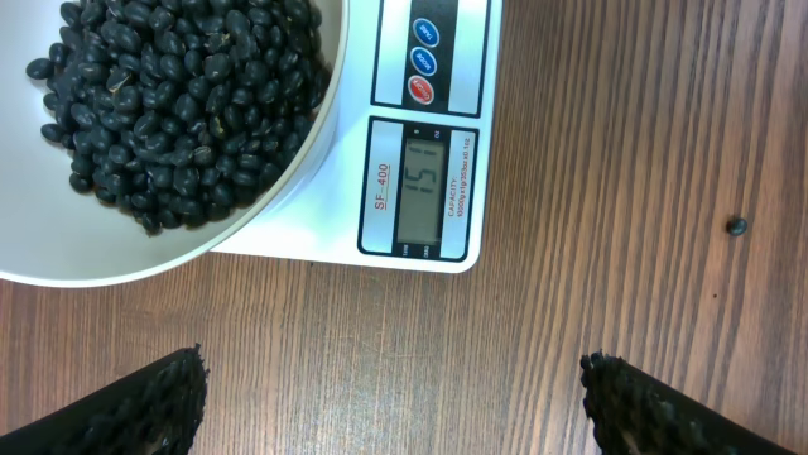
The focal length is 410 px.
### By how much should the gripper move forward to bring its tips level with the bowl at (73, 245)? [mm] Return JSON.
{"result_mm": 60}

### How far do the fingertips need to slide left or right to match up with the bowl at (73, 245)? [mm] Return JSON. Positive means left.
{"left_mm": 122}

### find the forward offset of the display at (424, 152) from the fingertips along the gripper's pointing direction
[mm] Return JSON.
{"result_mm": 128}

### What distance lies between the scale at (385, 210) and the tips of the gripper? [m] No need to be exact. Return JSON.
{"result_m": 0.12}

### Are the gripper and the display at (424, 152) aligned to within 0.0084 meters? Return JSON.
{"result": false}

